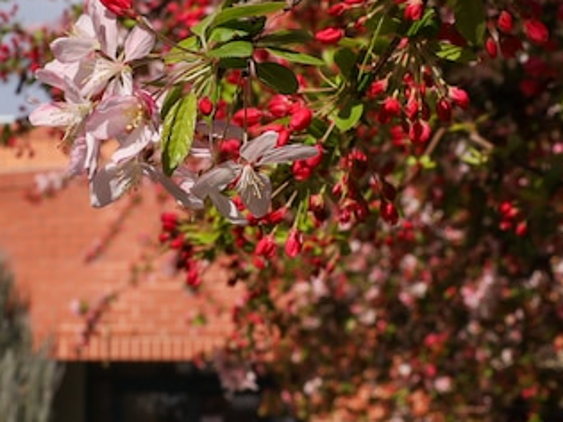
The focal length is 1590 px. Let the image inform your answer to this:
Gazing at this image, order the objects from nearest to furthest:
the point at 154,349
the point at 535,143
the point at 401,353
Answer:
the point at 535,143 < the point at 401,353 < the point at 154,349

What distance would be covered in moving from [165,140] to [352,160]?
1.32 ft

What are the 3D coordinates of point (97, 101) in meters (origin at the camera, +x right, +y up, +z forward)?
(-0.24, 0.14, 2.05)

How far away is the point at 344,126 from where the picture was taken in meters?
2.16

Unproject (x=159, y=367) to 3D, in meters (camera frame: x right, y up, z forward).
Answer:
(-1.31, -1.69, 17.03)

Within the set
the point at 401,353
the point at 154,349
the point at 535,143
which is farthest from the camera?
the point at 154,349

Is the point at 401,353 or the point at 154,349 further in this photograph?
the point at 154,349

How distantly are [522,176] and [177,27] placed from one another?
1636mm

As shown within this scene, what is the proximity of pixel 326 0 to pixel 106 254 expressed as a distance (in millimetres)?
12798

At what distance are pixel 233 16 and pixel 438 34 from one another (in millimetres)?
369

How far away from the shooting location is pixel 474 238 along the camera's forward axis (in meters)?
4.58

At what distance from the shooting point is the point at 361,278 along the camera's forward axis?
6906 millimetres

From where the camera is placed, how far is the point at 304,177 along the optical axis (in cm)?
229

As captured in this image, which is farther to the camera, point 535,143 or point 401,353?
point 401,353

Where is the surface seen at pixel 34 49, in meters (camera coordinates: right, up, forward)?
(-0.86, 0.56, 5.53)

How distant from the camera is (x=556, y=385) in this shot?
6544mm

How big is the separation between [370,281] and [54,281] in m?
8.57

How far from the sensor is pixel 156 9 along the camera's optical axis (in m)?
5.46

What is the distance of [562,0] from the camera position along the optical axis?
5.36 metres

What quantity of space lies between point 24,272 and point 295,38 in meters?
13.5

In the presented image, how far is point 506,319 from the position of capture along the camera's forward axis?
6.73 meters

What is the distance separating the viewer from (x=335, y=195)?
2331mm
